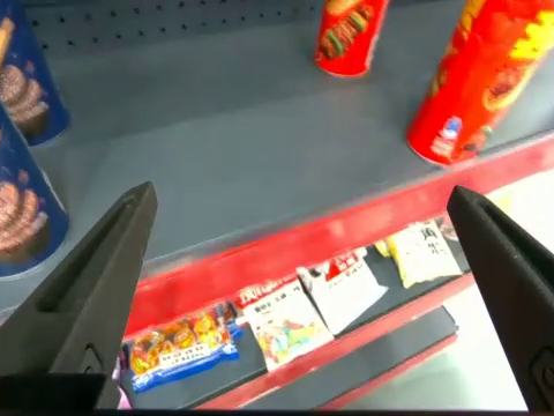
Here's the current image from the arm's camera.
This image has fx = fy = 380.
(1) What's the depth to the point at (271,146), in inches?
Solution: 13.2in
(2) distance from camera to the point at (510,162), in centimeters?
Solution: 35.7cm
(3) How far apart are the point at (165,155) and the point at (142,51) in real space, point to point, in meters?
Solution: 0.178m
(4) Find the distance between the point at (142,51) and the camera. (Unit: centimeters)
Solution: 42.3cm
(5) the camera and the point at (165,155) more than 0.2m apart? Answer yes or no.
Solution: yes
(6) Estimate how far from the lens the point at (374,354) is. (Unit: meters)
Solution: 1.041m
